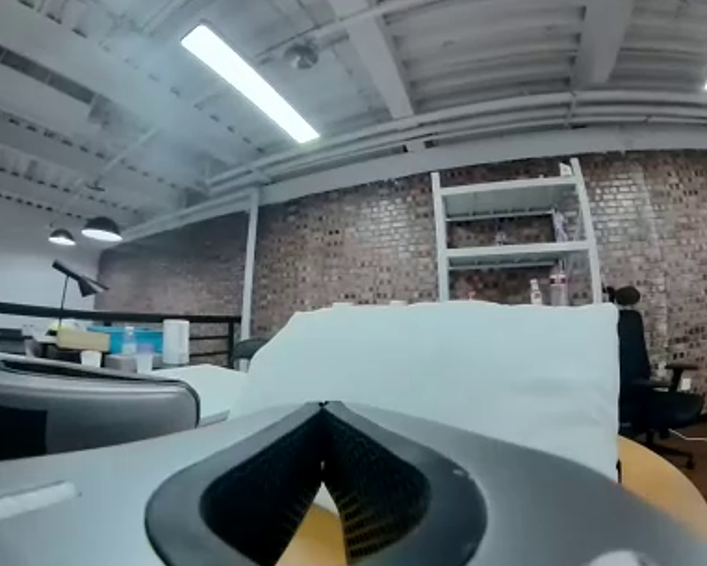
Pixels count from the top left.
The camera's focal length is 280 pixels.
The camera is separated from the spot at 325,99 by 2288 mm.
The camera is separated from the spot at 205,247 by 3651 mm.
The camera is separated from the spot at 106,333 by 1036 mm.
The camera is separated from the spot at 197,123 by 2326 mm.
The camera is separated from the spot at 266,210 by 3240 mm.
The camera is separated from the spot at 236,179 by 3044 mm.
